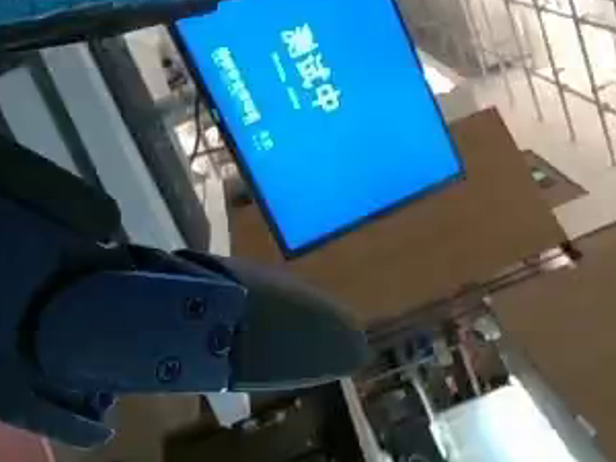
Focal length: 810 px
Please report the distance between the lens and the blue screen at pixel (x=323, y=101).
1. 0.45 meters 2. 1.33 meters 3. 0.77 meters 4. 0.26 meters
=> 2.
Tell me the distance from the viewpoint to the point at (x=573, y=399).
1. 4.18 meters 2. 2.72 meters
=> 2.
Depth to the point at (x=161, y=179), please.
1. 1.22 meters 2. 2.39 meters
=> 1.
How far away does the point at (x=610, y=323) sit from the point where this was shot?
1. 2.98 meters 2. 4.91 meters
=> 1.
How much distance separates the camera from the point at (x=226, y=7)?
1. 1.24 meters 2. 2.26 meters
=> 1.
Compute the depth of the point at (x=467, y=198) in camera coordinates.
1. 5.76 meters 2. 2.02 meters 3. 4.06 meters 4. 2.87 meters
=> 3.
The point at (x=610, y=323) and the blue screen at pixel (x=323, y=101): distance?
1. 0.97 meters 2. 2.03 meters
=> 2.
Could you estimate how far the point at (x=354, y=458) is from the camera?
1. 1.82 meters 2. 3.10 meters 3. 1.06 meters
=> 2.
